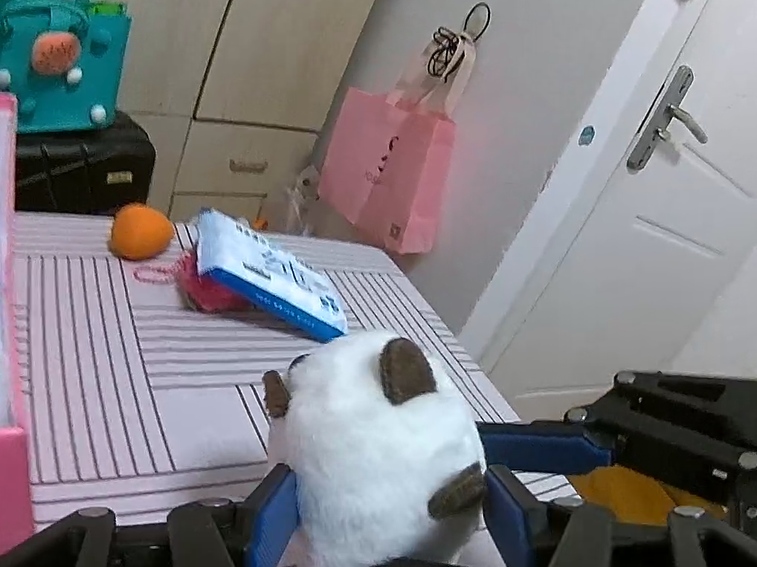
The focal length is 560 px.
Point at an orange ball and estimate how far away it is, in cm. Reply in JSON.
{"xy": [141, 231], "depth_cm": 36.4}
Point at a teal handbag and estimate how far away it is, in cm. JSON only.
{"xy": [42, 67], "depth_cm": 62.8}
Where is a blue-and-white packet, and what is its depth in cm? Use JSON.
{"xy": [270, 283], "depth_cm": 35.5}
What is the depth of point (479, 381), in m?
0.447
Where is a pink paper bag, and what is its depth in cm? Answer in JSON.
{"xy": [389, 175], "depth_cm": 101.5}
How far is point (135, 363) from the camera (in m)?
0.304
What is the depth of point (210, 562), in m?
0.080
